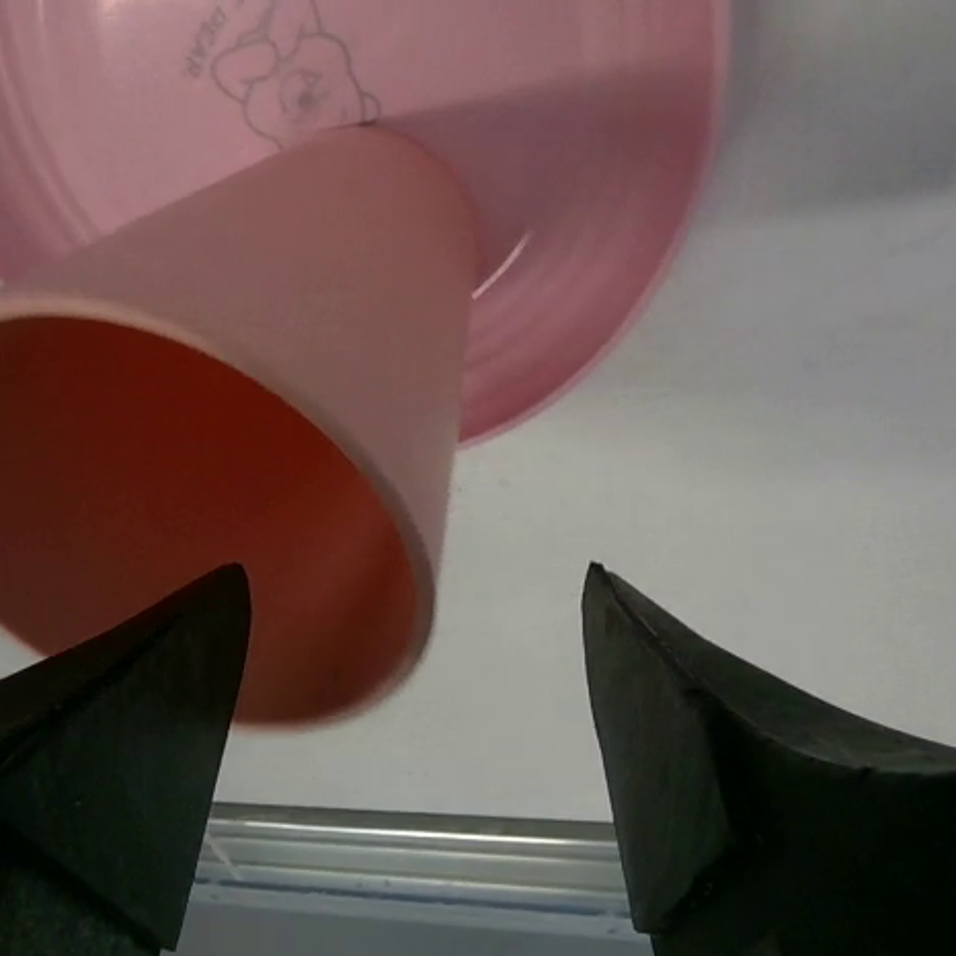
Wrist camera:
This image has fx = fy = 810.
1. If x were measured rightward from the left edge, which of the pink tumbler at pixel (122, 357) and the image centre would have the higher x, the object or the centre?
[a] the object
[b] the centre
b
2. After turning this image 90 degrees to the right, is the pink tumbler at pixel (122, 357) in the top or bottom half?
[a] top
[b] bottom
a
